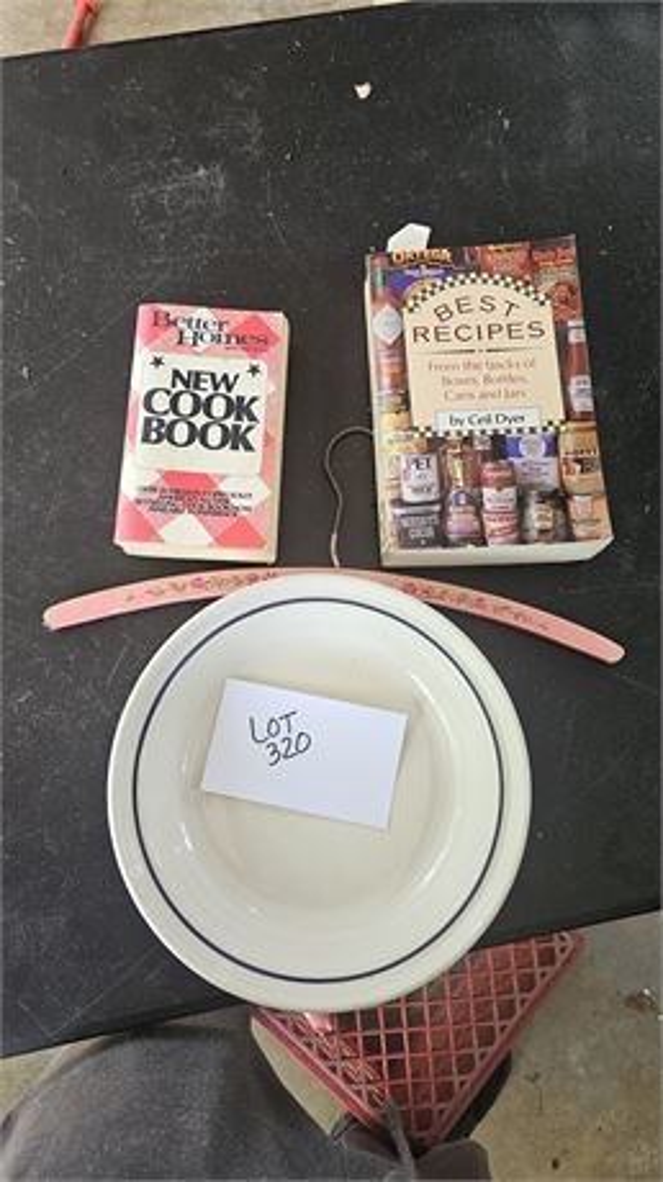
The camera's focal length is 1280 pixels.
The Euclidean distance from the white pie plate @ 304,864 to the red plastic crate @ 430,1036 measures 377mm.
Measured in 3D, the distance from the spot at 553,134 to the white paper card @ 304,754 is 538mm.
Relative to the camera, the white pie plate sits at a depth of 852mm.
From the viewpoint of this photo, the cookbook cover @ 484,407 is 906mm away.
